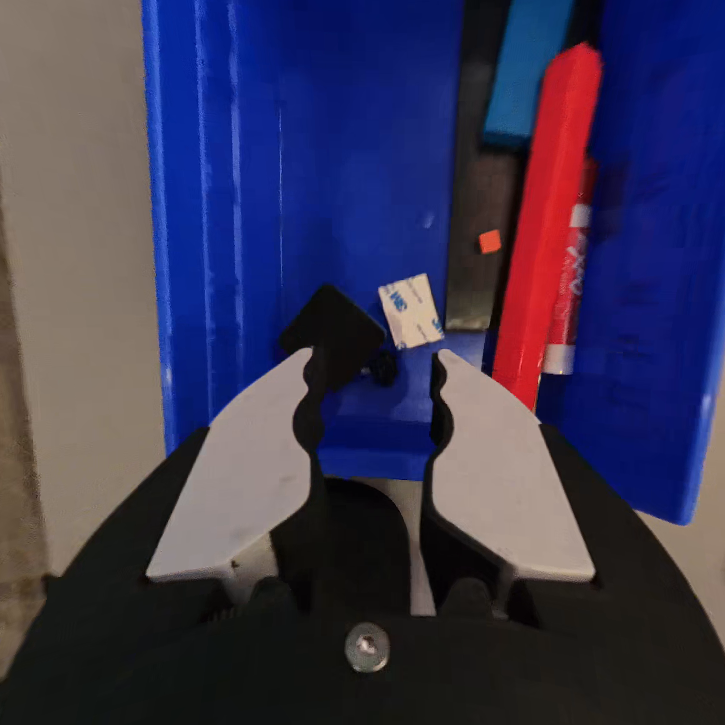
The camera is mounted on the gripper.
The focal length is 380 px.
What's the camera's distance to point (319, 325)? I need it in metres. Approximately 0.235 m
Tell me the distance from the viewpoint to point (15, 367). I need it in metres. Approximately 1.144 m
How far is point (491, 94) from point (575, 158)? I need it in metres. Approximately 0.057 m
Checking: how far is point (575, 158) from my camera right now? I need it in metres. Approximately 0.195 m
